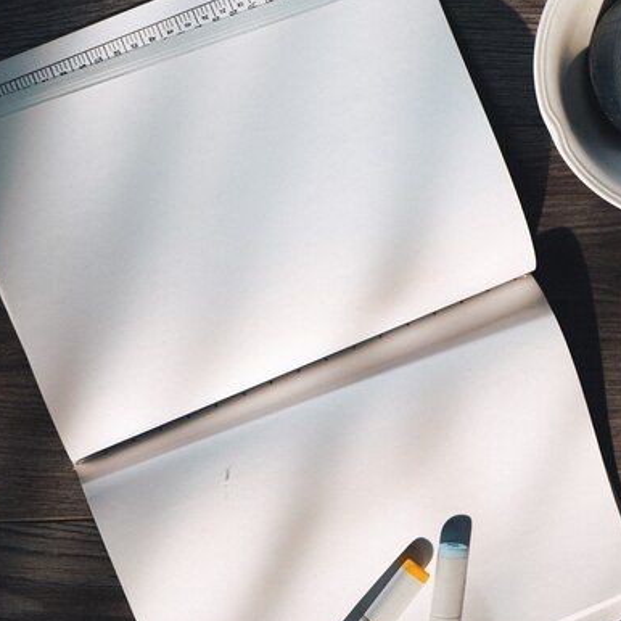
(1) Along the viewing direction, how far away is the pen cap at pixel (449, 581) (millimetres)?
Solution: 606
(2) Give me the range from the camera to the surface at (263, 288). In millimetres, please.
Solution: 594
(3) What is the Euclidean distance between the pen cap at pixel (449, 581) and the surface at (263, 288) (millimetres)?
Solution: 158
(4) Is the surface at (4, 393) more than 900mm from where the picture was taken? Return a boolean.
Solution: False
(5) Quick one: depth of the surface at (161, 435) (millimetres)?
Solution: 599
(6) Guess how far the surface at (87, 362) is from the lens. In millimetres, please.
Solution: 590
